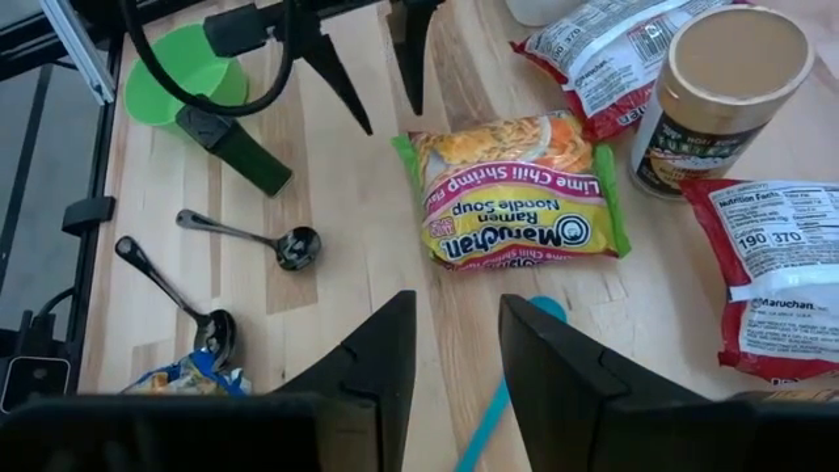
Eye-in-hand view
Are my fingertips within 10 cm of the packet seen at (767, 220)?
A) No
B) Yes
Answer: A
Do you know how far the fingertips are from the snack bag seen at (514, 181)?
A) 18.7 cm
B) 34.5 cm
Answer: A
